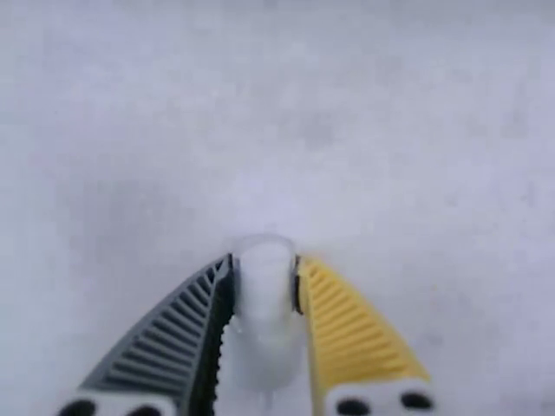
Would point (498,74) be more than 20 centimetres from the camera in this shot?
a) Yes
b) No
b)
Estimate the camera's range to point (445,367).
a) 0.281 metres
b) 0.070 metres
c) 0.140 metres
c)
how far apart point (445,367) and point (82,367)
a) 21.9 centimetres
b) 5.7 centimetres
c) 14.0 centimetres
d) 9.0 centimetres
c)
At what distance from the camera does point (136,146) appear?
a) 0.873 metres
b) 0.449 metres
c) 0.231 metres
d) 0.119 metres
d)
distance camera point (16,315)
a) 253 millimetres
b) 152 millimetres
b)
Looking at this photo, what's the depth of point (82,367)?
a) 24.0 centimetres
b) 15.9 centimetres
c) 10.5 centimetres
b)
